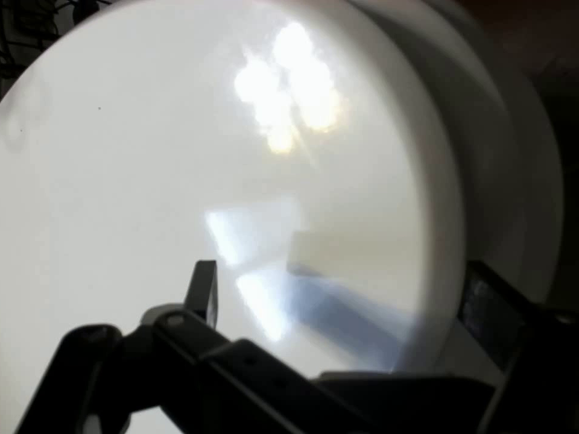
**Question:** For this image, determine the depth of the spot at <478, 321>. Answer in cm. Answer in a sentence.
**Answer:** The camera sees the spot at <478, 321> at a depth of 14.8 cm.

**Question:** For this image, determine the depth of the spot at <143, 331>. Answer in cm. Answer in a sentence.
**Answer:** The camera sees the spot at <143, 331> at a depth of 11.5 cm.

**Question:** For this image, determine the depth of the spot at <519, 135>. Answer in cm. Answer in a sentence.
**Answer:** The camera sees the spot at <519, 135> at a depth of 18.8 cm.

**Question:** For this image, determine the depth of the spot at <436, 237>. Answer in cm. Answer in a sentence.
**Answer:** The camera sees the spot at <436, 237> at a depth of 15.3 cm.

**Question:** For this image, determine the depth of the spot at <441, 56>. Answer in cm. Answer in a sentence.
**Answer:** The camera sees the spot at <441, 56> at a depth of 18.1 cm.

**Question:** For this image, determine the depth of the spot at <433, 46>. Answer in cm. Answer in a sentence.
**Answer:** The camera sees the spot at <433, 46> at a depth of 18.1 cm.

